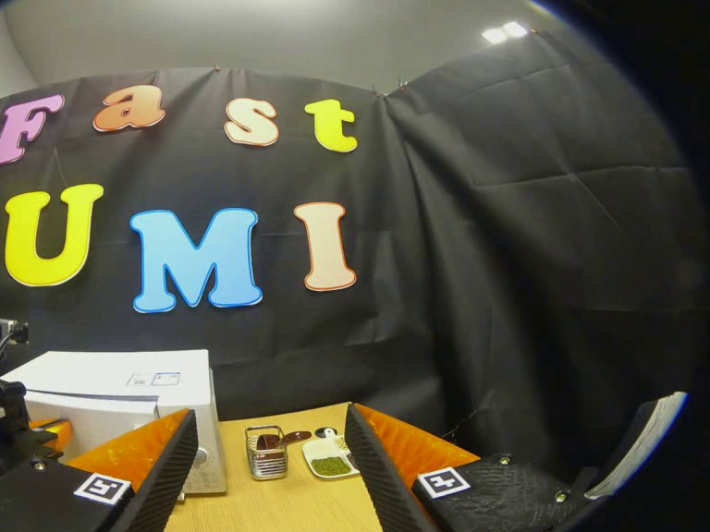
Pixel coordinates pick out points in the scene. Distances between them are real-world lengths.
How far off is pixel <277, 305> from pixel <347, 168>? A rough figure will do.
57 cm
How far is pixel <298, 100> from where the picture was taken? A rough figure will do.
93 cm
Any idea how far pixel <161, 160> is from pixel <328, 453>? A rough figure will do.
94 cm
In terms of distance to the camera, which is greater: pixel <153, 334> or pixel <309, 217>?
Pixel <309, 217>
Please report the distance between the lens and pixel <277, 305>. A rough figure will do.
77 cm
